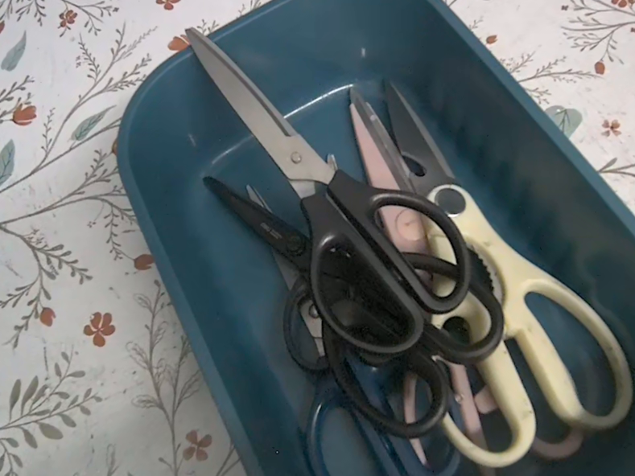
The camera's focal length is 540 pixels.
Depth-wise, of pixel [45, 95] and pixel [315, 376], the nearer is pixel [315, 376].
Of pixel [418, 461] and pixel [153, 370], the one in front from the camera's view is pixel [418, 461].
The picture puts pixel [494, 271] at a depth of 10 inches.
Pixel [252, 163] and pixel [153, 370] sit about 5 inches from each other.
The distance from the camera to pixel [14, 111] comes out to 14 inches.
Pixel [252, 163] has a depth from the camera of 12 inches.
The actual distance between pixel [14, 111] and pixel [315, 376] is close to 10 inches.
